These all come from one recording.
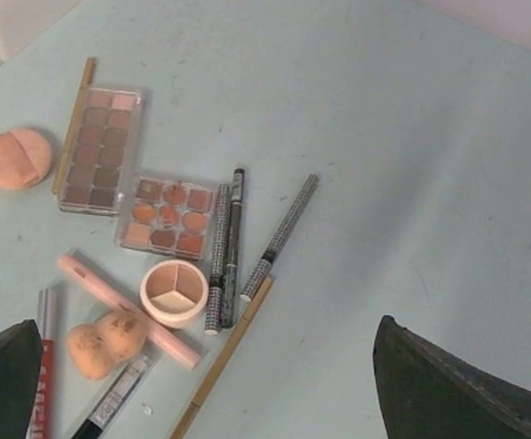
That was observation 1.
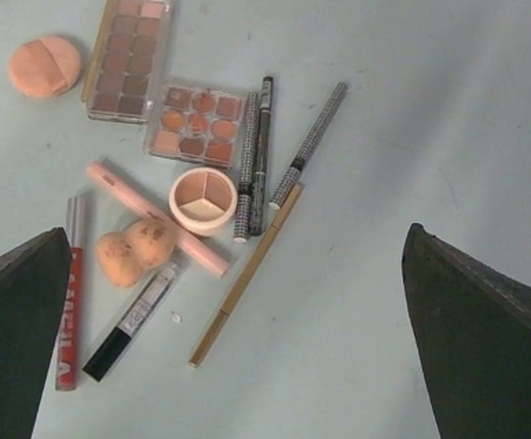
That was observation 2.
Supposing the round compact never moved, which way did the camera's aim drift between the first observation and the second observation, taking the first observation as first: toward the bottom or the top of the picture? the bottom
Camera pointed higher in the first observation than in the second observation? yes
